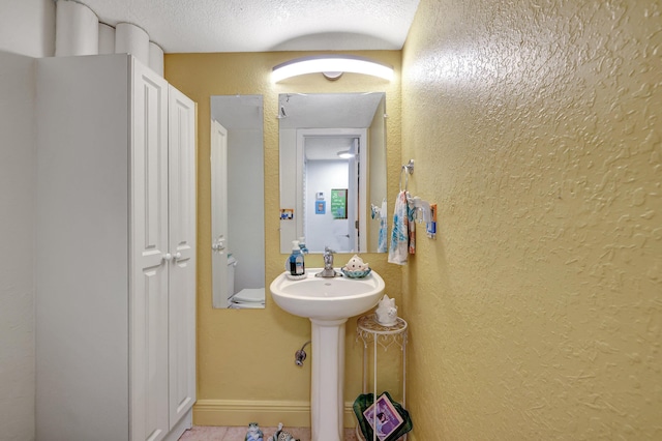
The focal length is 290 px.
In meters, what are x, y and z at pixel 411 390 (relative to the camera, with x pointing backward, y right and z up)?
(-1.59, 0.43, -0.92)

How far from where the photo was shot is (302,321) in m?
1.78

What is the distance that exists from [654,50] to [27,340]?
2.02 meters

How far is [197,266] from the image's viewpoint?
70.8 inches

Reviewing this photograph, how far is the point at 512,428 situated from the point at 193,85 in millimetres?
2124

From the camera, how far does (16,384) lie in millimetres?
1188

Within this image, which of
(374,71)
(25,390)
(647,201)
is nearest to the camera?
(647,201)

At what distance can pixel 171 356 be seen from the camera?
150 centimetres

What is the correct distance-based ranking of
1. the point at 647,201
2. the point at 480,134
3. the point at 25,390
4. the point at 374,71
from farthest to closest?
the point at 374,71
the point at 25,390
the point at 480,134
the point at 647,201

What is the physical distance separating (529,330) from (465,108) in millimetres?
656

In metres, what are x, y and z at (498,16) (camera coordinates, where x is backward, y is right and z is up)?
(-0.74, 0.42, 0.51)

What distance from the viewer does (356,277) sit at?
64.1 inches

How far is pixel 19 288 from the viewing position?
120 centimetres

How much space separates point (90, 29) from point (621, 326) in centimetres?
213

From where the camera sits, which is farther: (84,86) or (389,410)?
(389,410)

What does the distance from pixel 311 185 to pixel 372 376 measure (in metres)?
1.21

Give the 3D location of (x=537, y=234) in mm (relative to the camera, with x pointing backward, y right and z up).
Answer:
(-610, 429, -29)

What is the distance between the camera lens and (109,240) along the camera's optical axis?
1230 mm

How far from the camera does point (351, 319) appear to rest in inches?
69.8

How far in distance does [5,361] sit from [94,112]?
1053 millimetres

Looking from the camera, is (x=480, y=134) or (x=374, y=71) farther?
(x=374, y=71)

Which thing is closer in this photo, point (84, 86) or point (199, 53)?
point (84, 86)

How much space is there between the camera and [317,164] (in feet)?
5.87
